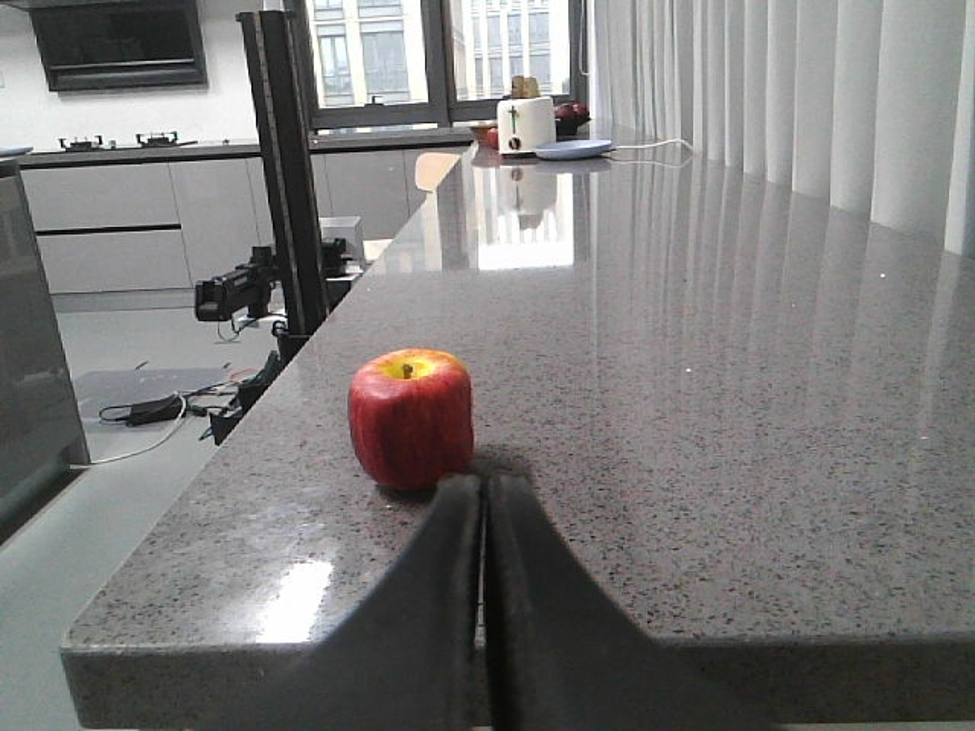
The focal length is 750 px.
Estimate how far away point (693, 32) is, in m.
1.97
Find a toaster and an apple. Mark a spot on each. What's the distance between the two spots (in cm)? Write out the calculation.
Toaster: at (523, 127), depth ~ 224.0 cm
Apple: at (412, 419), depth ~ 37.0 cm
Difference in the image plane ~ 69.4 cm
Depth difference = 224.0 - 37.0 = 187.0 cm
Straight-line distance = sqrt(difference in the image plane**2 + depth difference**2) = sqrt(69.4**2 + 187.0**2) = 199.5 cm
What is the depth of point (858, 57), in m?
1.04
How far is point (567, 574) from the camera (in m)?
0.09
